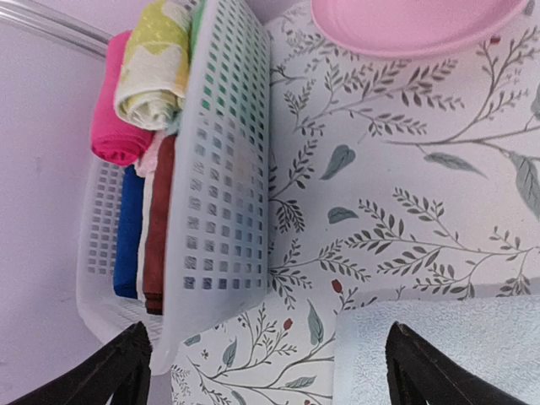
Q1. Which way should a virtual pan shift the view, right or left, so that the plate @ (385, 29) drifts toward the centre?
A1. Right

Q2. Sorting detections by x ascending, would the plate @ (385, 29) come after or before an object sitting exactly at the image centre?
A2. After

